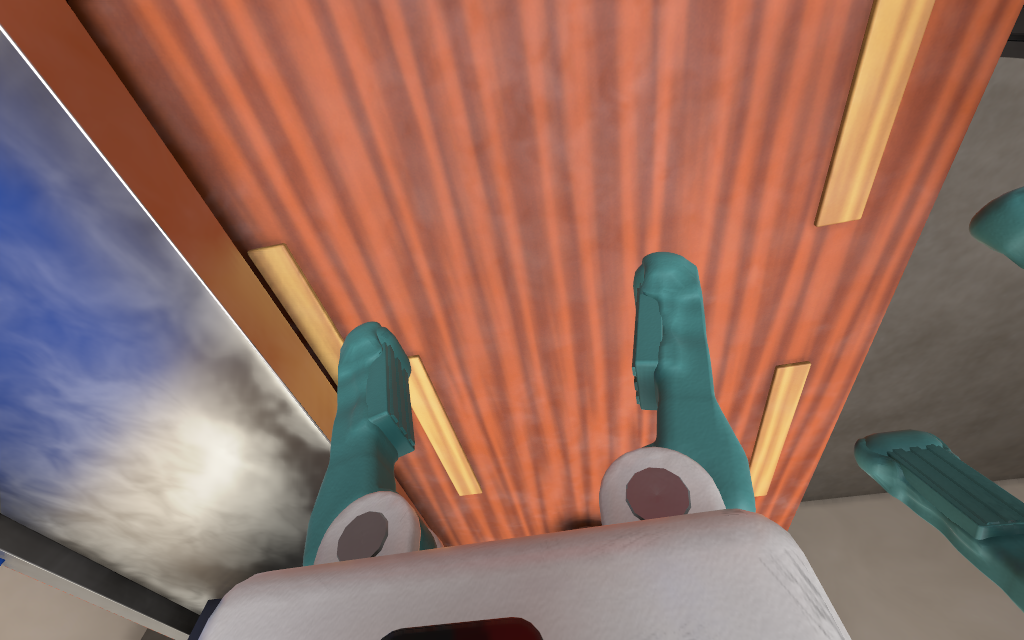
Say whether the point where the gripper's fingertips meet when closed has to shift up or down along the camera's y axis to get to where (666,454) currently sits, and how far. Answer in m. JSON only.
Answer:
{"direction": "down", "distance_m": 0.023}

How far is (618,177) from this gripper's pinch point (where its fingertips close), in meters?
0.240

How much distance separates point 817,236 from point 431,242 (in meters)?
0.342

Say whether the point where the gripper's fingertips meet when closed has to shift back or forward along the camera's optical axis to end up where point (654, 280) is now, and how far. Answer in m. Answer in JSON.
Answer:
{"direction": "back", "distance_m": 0.023}

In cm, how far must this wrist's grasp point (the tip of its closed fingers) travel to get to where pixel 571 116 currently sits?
22.8

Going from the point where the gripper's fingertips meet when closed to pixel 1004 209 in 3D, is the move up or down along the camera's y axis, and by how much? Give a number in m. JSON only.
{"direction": "up", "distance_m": 0.022}

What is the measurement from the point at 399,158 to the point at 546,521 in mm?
593

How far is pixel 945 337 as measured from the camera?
1.417 m

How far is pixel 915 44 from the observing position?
0.856 feet

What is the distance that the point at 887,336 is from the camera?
1412 mm

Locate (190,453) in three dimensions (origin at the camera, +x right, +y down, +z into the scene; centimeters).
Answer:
(-34.0, 14.1, 41.7)

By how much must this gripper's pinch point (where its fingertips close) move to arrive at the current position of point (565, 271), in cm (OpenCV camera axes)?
(5.0, -4.4, 24.6)

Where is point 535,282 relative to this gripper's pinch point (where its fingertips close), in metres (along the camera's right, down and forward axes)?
(0.022, -0.035, 0.252)

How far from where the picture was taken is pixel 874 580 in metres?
1.781

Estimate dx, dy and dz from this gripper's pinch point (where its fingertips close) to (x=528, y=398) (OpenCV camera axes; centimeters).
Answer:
(1.9, 9.5, 35.0)

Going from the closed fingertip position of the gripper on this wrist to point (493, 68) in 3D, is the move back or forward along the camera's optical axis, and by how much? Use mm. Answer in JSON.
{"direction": "forward", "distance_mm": 149}

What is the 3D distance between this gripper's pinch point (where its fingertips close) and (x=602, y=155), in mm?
234

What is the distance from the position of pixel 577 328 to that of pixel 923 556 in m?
2.540

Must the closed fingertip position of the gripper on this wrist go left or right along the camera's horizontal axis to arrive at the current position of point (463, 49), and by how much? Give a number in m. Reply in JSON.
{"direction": "left", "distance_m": 0.033}

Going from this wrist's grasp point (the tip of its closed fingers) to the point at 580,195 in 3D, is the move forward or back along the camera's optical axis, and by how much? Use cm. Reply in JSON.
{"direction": "forward", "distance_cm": 20.3}
